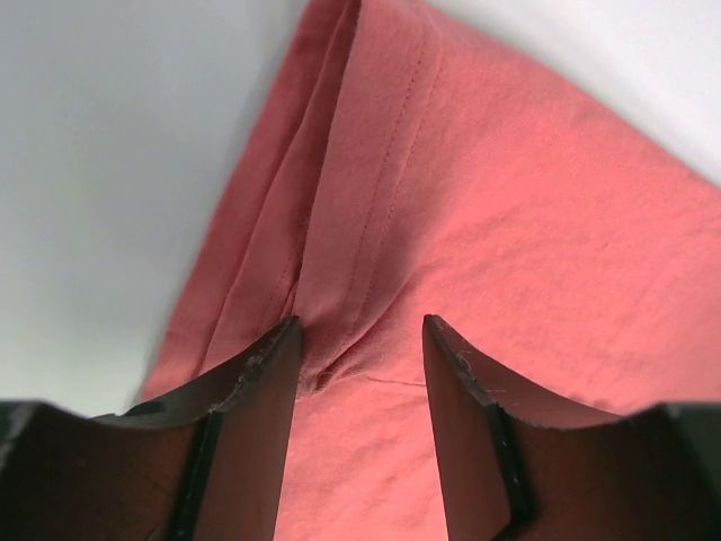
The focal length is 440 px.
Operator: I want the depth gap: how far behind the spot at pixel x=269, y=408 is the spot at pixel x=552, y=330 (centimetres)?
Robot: About 10 centimeters
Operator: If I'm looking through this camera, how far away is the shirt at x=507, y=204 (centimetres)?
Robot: About 16 centimeters
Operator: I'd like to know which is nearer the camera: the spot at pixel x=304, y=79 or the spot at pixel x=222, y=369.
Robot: The spot at pixel x=222, y=369
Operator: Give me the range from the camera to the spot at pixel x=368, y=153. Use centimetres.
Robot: About 13 centimeters
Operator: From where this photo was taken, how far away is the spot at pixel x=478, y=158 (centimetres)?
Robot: About 15 centimeters
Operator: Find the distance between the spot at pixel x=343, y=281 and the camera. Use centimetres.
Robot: About 15 centimeters
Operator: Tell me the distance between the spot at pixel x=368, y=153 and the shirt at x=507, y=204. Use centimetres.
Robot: About 6 centimeters
